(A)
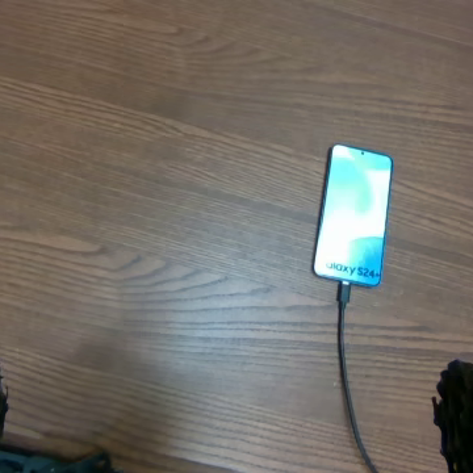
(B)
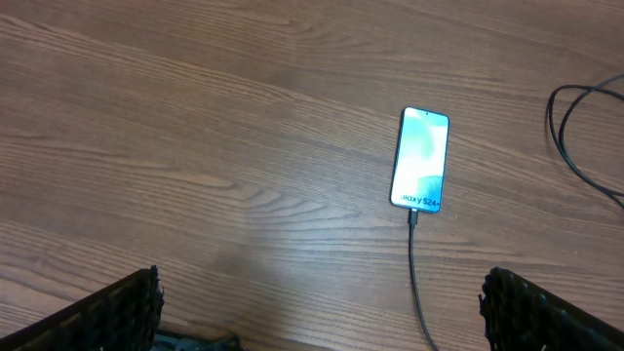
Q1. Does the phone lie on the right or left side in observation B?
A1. right

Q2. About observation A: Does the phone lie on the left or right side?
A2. right

